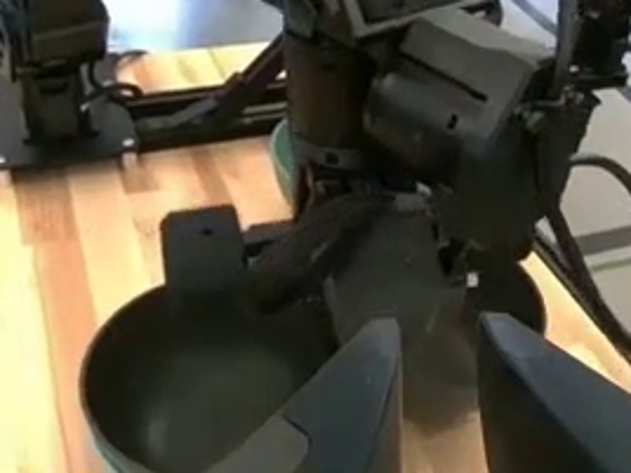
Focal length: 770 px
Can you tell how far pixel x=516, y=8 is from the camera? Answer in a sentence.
In camera coordinates, pixel x=516, y=8 has a depth of 120.1 inches.
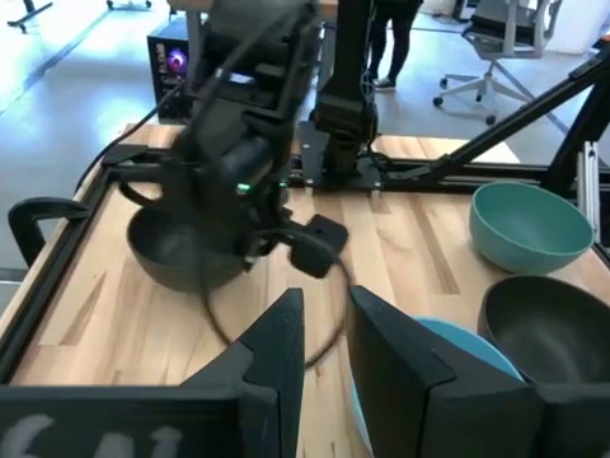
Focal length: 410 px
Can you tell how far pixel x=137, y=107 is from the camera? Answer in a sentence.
In camera coordinates, pixel x=137, y=107 has a depth of 105.1 inches.
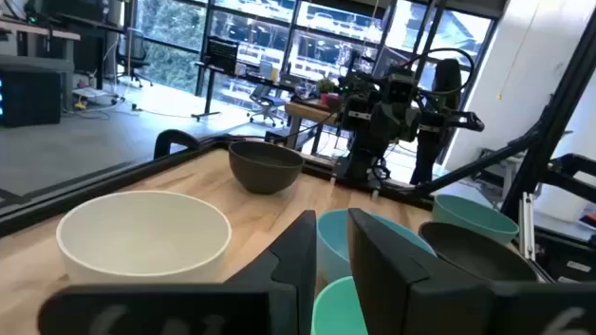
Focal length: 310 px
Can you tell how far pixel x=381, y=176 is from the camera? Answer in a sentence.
In camera coordinates, pixel x=381, y=176 has a depth of 31.2 inches.
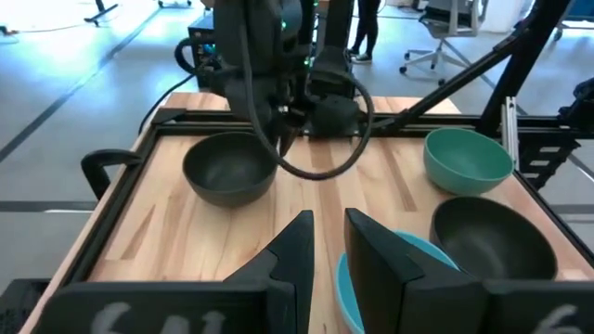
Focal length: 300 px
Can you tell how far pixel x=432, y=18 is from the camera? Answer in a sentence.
In camera coordinates, pixel x=432, y=18 has a depth of 109.0 inches.
